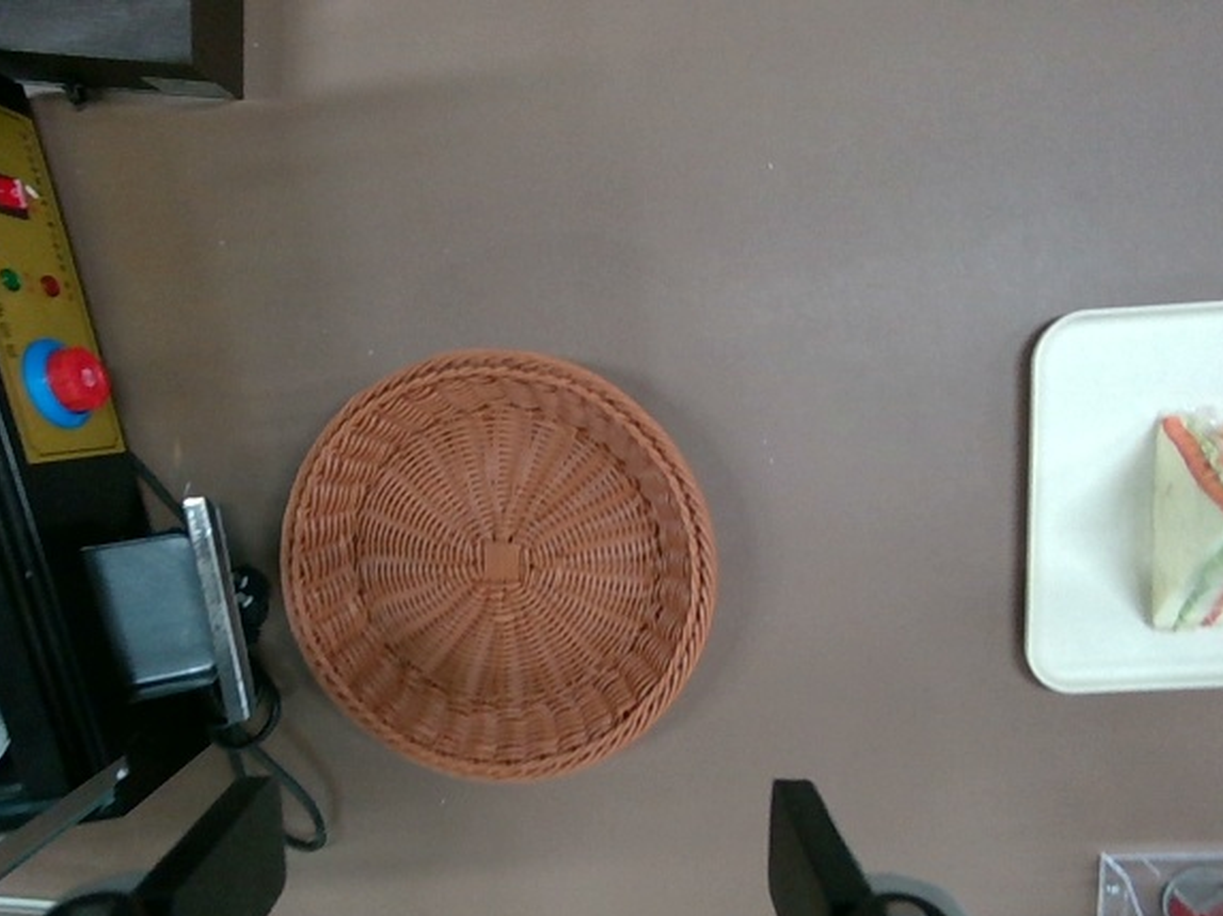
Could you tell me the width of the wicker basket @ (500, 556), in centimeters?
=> 28.7 cm.
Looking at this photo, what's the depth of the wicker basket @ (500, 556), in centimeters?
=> 58.5 cm.
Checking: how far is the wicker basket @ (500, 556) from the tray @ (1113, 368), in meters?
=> 0.435 m.
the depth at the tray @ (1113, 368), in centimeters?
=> 55.2 cm.
